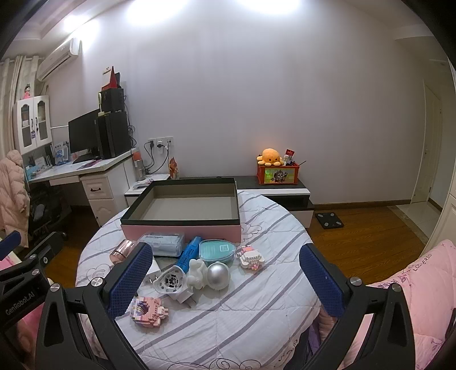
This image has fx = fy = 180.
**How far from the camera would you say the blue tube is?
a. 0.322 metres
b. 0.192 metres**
a

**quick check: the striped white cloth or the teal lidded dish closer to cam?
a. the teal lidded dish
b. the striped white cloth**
b

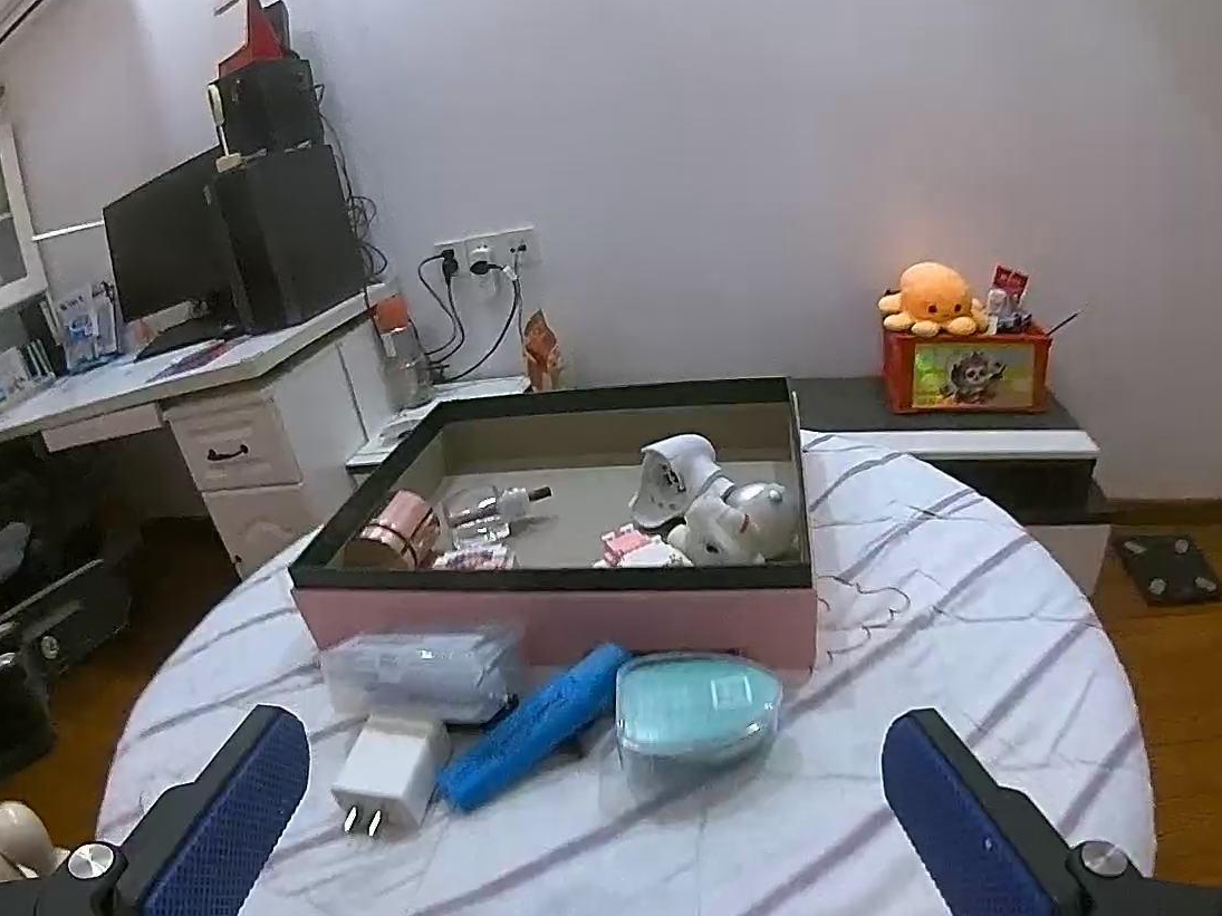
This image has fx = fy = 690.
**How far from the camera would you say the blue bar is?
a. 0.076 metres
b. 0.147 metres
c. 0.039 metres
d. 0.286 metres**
d

